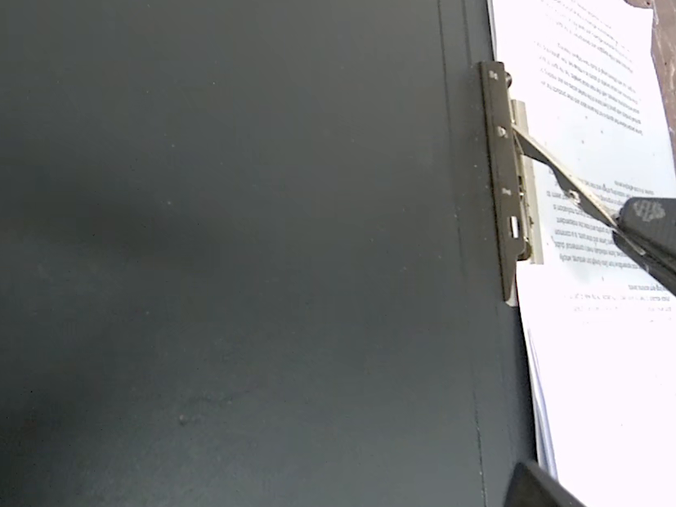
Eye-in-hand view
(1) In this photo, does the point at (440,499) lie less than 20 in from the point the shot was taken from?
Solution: yes
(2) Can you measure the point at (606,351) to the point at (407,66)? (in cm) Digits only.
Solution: 17.9
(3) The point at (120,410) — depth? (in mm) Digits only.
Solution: 115
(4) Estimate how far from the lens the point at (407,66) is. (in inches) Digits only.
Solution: 8.2
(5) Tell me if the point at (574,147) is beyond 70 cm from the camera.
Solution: no
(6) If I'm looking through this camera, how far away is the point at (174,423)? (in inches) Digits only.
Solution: 4.9
